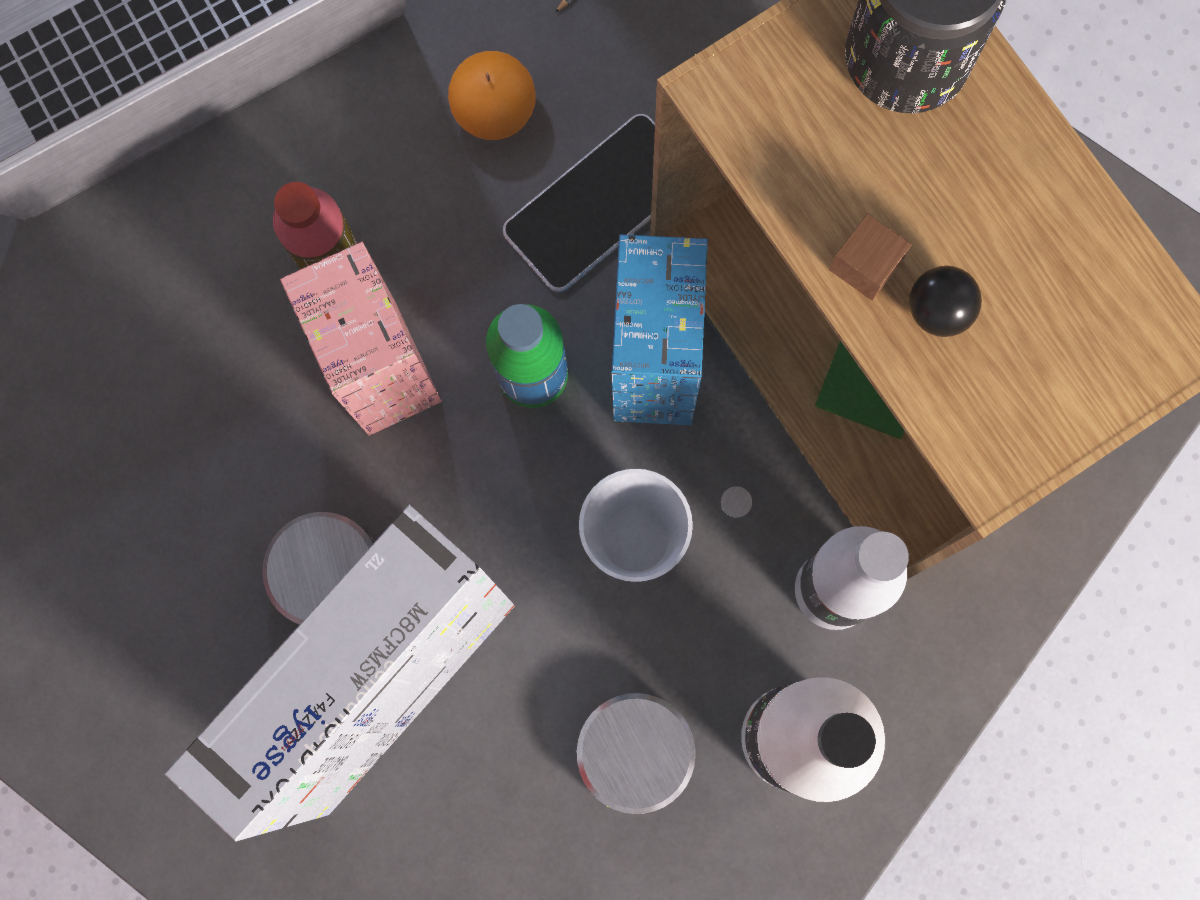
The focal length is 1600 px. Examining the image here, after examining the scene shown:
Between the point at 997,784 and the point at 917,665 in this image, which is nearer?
the point at 917,665

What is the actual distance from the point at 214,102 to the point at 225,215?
0.305 ft

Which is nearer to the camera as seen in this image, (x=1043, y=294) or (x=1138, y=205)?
(x=1043, y=294)

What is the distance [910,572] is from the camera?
1114 millimetres

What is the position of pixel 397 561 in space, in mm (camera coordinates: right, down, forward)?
(-116, 64, 918)

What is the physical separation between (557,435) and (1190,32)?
132.3 cm

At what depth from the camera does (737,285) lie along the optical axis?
123.0 centimetres

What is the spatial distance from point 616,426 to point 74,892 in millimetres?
1125

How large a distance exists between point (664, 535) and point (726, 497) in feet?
0.181

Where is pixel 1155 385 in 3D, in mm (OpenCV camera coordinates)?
(314, -36, 907)

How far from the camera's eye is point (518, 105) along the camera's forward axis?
1.211 m

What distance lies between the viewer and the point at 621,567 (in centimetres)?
119.6

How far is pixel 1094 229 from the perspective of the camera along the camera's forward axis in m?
0.923

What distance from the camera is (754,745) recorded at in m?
1.057

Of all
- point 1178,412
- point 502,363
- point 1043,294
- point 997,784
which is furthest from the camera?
point 997,784

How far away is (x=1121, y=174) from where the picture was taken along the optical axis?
1.246 meters

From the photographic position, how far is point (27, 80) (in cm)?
126.2
